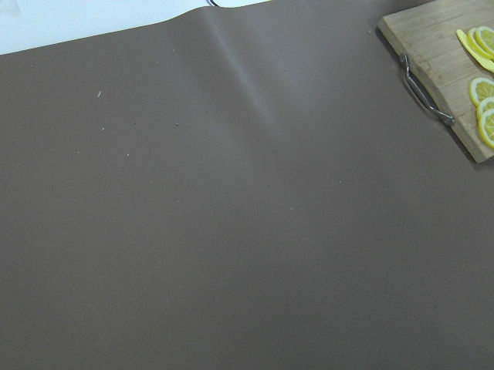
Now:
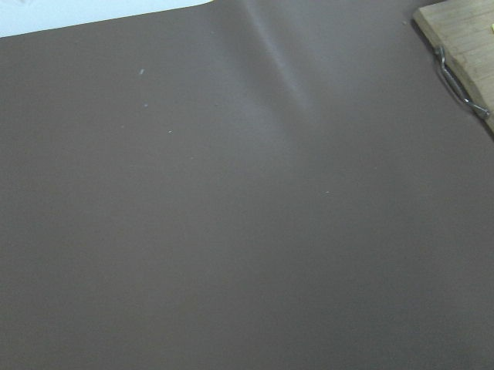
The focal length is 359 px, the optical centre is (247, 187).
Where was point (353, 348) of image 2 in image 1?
out of view
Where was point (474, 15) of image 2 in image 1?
[438, 19]
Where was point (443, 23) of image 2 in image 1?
[406, 30]
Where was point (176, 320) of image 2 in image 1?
out of view
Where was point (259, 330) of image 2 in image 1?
out of view
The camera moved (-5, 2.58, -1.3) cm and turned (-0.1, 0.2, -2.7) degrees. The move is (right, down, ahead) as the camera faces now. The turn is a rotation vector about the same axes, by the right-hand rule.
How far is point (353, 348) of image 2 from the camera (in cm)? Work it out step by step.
Same point in image 1: out of view, so can't triangulate
Depth by eye ≈ 33.8 cm
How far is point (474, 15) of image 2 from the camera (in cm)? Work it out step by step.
Same point in image 1: (438, 19)
Lens distortion: small
Corrected for the turn = (438, 19) rotated by (0.1, -0.2, 2.7) degrees = (444, 28)
Shift in x = 444 - 474 = -30 px
Pixels from centre = 444 - 247 = 197 px
Depth = (focal length * move right - pixels from centre * move ahead) / shift = (359 * (-5) - 197 * (-1.3)) / (-30) = (-1795 - (-256.1)) / (-30) = -1538.9 / (-30) = 51.3 cm
